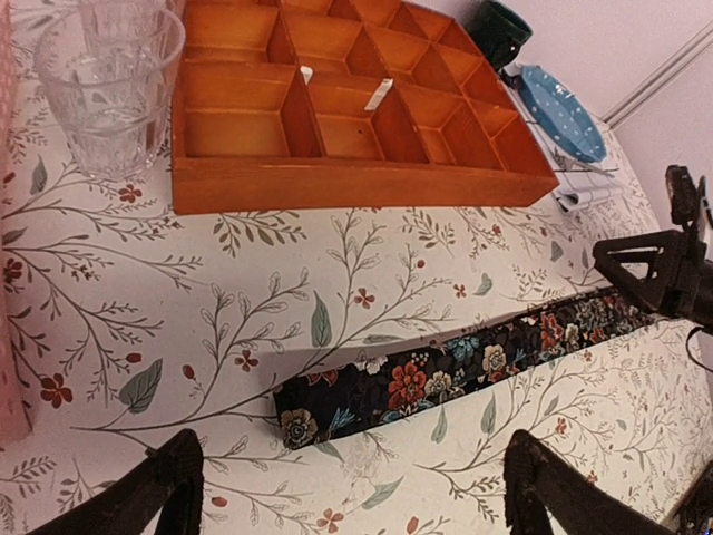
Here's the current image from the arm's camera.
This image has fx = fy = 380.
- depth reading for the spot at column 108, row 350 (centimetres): 17.1
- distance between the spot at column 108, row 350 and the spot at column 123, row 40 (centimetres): 20.4
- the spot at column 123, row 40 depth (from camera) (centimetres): 19.9
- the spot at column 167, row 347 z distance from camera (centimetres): 18.5
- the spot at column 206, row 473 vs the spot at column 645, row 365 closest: spot at column 206, row 473
